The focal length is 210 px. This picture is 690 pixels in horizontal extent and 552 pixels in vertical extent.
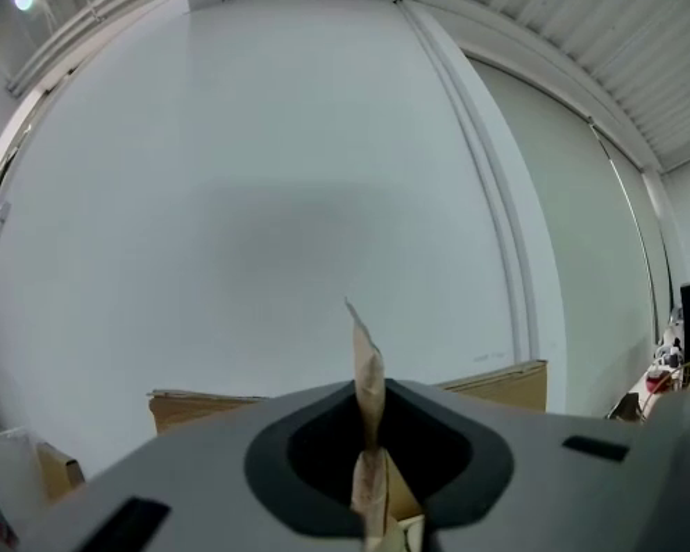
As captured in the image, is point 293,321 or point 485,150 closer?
point 293,321

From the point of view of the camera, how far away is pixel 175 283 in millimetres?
266

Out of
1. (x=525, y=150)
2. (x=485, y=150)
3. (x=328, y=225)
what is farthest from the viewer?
(x=525, y=150)

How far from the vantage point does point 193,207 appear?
0.288 meters

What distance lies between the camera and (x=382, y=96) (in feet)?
1.203

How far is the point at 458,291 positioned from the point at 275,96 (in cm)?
50.5

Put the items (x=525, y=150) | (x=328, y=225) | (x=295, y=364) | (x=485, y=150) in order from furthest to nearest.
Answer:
(x=525, y=150) > (x=485, y=150) > (x=328, y=225) > (x=295, y=364)

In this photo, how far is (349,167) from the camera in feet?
1.055

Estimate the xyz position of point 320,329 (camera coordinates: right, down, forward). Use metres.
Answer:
(-0.033, 0.070, 0.271)

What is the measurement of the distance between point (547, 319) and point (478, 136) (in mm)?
409

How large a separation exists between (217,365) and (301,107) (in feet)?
1.500

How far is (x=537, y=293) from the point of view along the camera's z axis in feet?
0.905

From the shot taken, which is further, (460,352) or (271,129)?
(271,129)

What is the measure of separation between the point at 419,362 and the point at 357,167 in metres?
0.319

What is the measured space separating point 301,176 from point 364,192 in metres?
0.100

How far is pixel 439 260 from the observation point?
301mm

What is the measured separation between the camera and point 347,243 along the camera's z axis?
11.66 inches

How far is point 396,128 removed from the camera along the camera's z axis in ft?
1.144

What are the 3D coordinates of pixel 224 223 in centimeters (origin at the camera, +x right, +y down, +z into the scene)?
(-17.8, -7.6, 28.8)

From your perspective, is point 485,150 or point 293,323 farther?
point 485,150

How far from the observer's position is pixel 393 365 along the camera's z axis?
0.267 metres

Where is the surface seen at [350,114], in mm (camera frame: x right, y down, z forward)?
(3, -310, 347)

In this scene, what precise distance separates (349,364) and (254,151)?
36.3 cm
